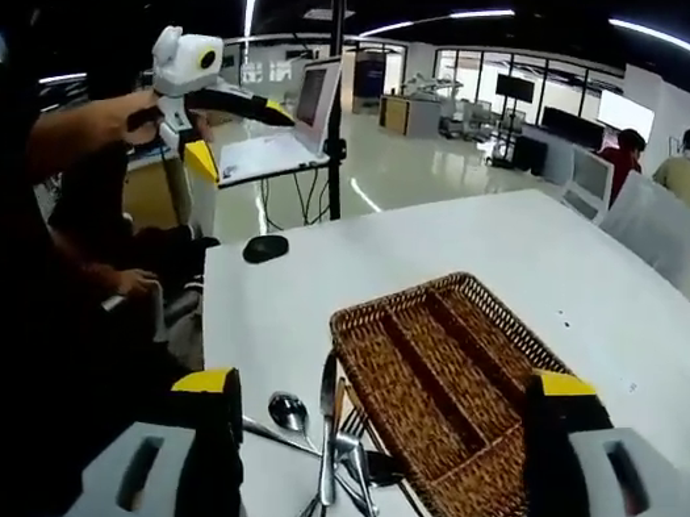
[request] Does the white counter at column 561, row 253 or the spot at pixel column 259, row 463 sit farther from the camera?
[reply] the white counter at column 561, row 253
[request] Estimate the depth separation of the spot at pixel column 439, row 199 relative to the spot at pixel column 262, row 379. No need to be exact.
[reply] approx. 2.35 metres
[request] What's the camera depth reading for the spot at pixel column 369, row 437? No need to be exact.
[reply] approx. 0.28 metres
[request] Out of the spot at pixel column 577, row 221 and the spot at pixel column 481, row 59, which is closer in?
[reply] the spot at pixel column 577, row 221
